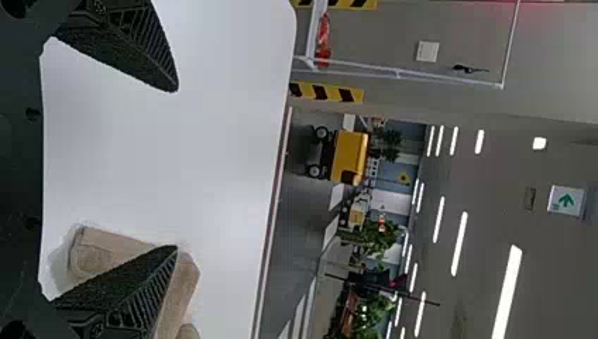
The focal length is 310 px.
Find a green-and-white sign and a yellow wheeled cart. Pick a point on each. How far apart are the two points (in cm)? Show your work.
Green-and-white sign: at (564, 201), depth: about 255.2 cm
Yellow wheeled cart: at (349, 157), depth: about 413.6 cm
Difference in the image plane: about 162.5 cm
Depth difference = 413.6 - 255.2 = 158.4 cm
Total distance = sqrt(difference in the image plane^2 + depth difference^2) = sqrt(162.5^2 + 158.4^2) = 226.9 cm
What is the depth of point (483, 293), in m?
4.344
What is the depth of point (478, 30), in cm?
188.5
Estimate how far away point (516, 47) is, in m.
1.831
